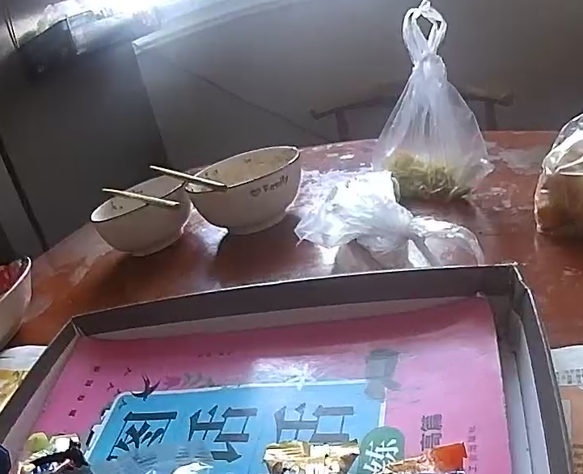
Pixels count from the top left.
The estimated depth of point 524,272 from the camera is 0.311 m.
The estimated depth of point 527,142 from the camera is 0.563 m.
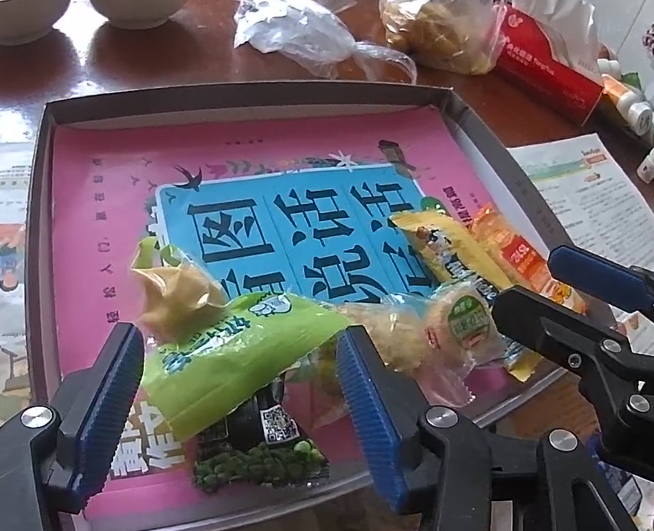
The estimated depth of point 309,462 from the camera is 0.142 m.
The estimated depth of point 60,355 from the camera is 0.153 m.
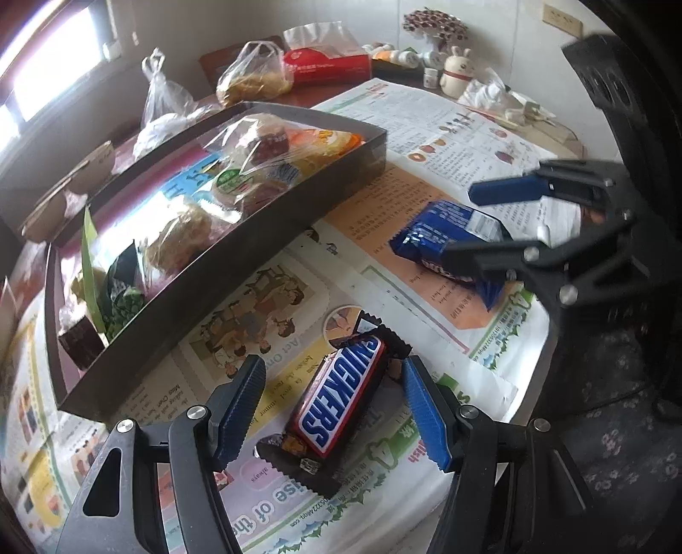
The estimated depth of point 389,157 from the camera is 0.227 m.
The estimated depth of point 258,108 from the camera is 0.259 m.
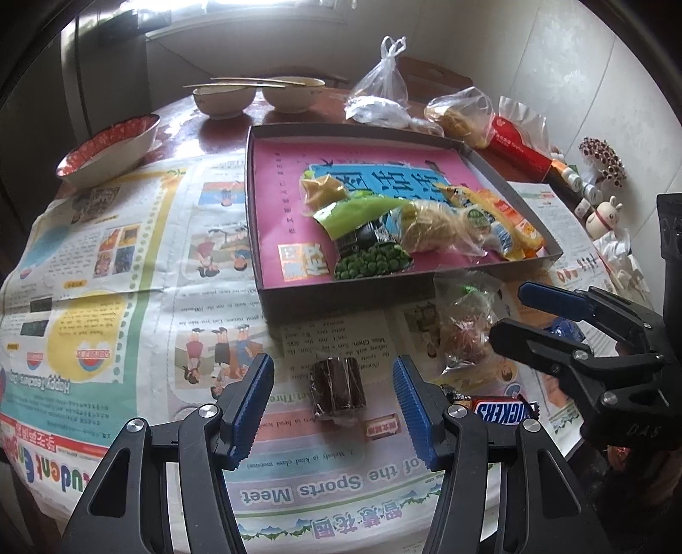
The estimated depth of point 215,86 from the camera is 0.313 m.
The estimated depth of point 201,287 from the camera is 0.166 m.
